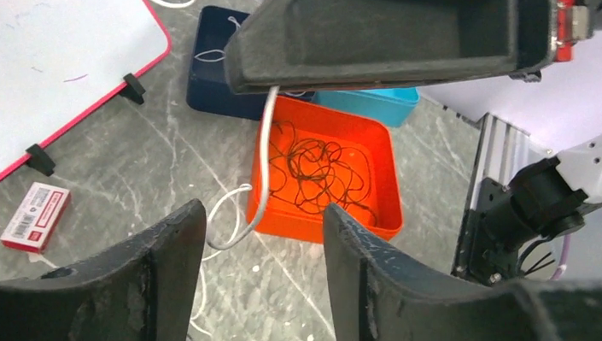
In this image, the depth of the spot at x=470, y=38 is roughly 4.4 inches.
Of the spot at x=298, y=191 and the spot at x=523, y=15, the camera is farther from the spot at x=298, y=191.
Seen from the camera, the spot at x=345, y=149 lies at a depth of 22.4 inches.
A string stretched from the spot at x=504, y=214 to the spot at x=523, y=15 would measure 19.0 inches.
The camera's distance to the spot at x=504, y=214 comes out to 20.7 inches.
